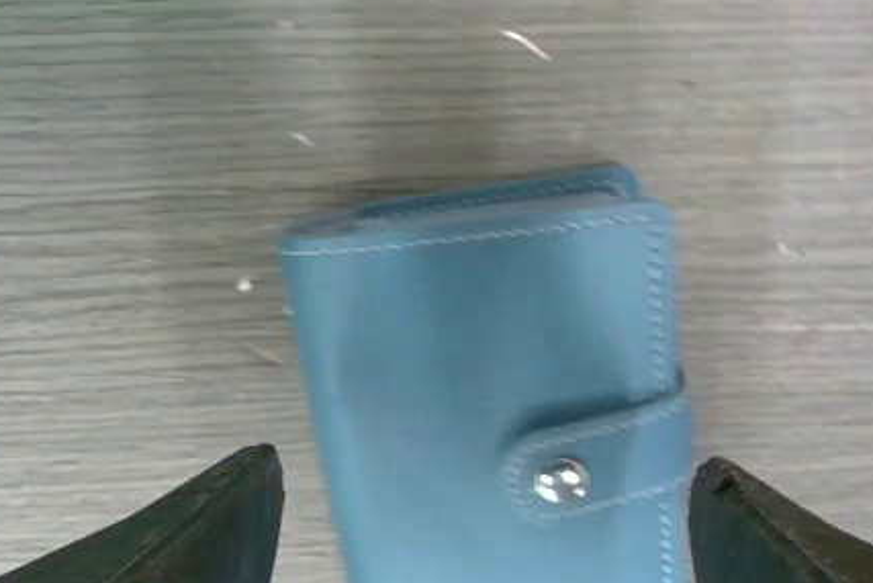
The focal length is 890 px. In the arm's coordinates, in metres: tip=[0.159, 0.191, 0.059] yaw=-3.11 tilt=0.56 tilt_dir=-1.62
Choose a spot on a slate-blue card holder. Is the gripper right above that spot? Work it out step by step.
Slate-blue card holder: at (477, 297)
Where the gripper would land: (479, 429)
Error right in the picture ≈ 0.000 m
Error up in the picture ≈ 0.026 m
Picture right, in the arm's axes = (cos(yaw), sin(yaw)) = (cos(-3.11), sin(-3.11)) = (-1.000, -0.032)
Picture up, in the arm's axes = (-sin(yaw), cos(yaw)) = (0.032, -1.000)
Move = error right * picture right + error up * picture up = 0.000 * (-1.000, -0.032) + 0.026 * (0.032, -1.000) = (0.001, -0.026) m
New position = tip + move = (0.159, 0.191) + (0.001, -0.026) = (0.160, 0.165) m
Distance to move = sqrt(0.001^2 + (-0.026)^2) = 0.026 m
Lined up (within 0.02 m)? 0.026 >= 0.02, so no
